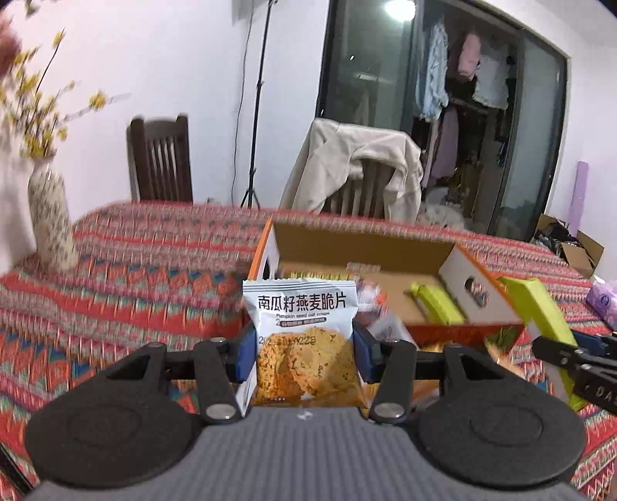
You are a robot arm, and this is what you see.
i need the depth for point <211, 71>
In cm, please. 115 centimetres.
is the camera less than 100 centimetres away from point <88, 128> Yes.
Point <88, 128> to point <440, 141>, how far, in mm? 3325 millimetres.
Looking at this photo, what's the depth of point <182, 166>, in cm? 103 centimetres.
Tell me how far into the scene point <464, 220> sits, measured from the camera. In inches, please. 127 inches.
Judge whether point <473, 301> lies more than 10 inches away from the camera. Yes.
